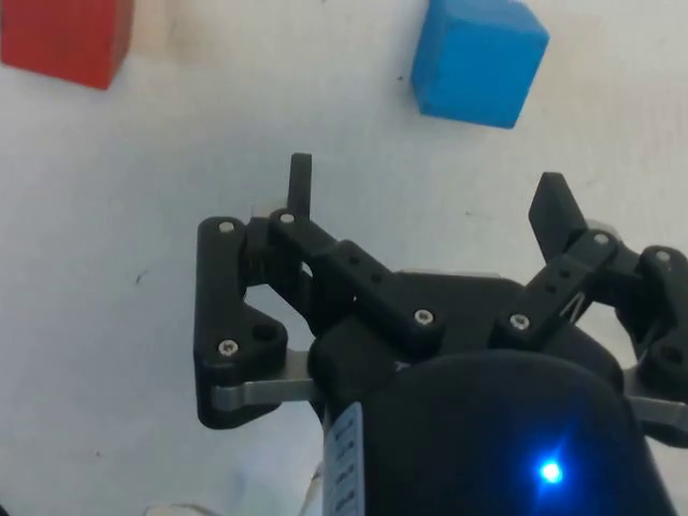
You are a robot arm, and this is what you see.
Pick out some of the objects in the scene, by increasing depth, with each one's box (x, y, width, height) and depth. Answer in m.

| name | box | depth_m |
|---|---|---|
| red cube | [1, 0, 133, 89] | 0.298 |
| blue cube | [412, 0, 137, 128] | 0.310 |

